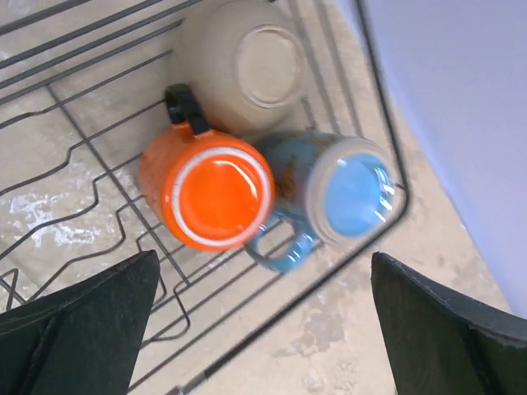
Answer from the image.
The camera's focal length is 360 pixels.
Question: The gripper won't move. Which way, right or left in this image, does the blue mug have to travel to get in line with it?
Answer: left

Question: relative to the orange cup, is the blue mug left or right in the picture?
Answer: right

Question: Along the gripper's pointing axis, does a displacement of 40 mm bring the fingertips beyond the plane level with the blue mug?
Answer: no

